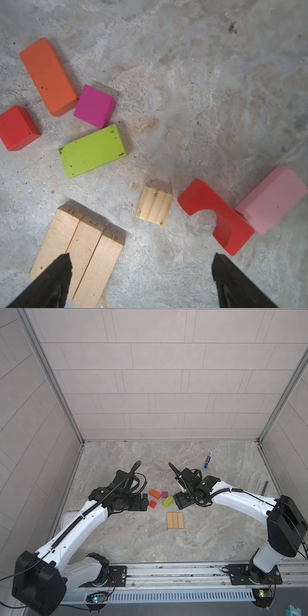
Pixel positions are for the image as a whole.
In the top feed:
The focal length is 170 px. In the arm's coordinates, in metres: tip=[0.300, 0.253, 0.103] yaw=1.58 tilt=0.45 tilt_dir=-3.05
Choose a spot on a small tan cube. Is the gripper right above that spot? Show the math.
Small tan cube: at (155, 205)
Where the gripper would land: (142, 220)
Offset right in the image ≈ 0.012 m
Offset up in the image ≈ 0.013 m
Image right, in the arm's axes = (cos(yaw), sin(yaw)) = (cos(1.58), sin(1.58)) = (-0.009, 1.000)
Image up, in the arm's axes = (-sin(yaw), cos(yaw)) = (-1.000, -0.009)
Move = offset right · image right + offset up · image up = 0.012 · (-0.009, 1.000) + 0.013 · (-1.000, -0.009) = (-0.013, 0.012) m
Target = tip + move = (0.300, 0.253) + (-0.013, 0.012) = (0.287, 0.265) m
Distance to move = √((-0.013)² + 0.012²) = 0.018 m
Lined up (within 0.02 m)? 0.018 < 0.02, so yes
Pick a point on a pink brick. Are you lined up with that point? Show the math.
Pink brick: at (272, 198)
Where the gripper would land: (142, 220)
Offset right in the image ≈ 0.123 m
Offset up in the image ≈ 0.020 m
Image right, in the arm's axes = (cos(yaw), sin(yaw)) = (cos(1.58), sin(1.58)) = (-0.009, 1.000)
Image up, in the arm's axes = (-sin(yaw), cos(yaw)) = (-1.000, -0.009)
Move = offset right · image right + offset up · image up = 0.123 · (-0.009, 1.000) + 0.020 · (-1.000, -0.009) = (-0.021, 0.123) m
Target = tip + move = (0.300, 0.253) + (-0.021, 0.123) = (0.279, 0.376) m
Distance to move = √((-0.021)² + 0.123²) = 0.125 m
Lined up (within 0.02 m)? 0.125 ≥ 0.02, so no
